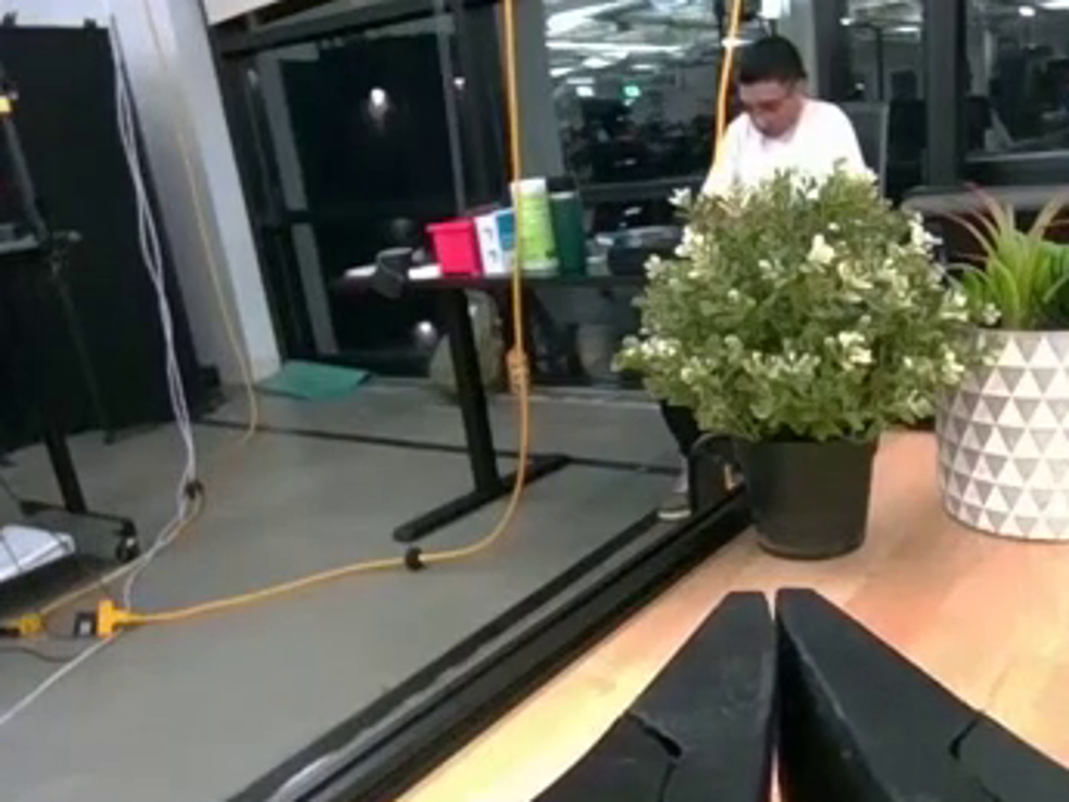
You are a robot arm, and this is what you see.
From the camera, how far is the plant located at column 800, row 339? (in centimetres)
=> 51.0 cm.
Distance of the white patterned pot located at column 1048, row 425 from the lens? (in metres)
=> 0.565 m.
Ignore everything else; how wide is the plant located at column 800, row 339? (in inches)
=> 7.0 in.
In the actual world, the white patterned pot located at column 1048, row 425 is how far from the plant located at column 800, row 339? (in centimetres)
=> 16.3 cm.
